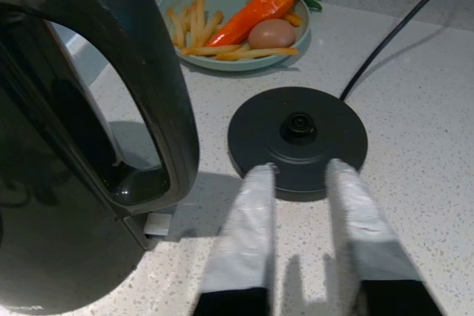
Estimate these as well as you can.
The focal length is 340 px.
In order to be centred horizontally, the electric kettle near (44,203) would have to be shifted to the right.
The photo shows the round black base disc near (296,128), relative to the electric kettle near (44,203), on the right.
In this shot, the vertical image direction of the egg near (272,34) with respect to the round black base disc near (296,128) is up.
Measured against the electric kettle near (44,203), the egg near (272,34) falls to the right in the image.
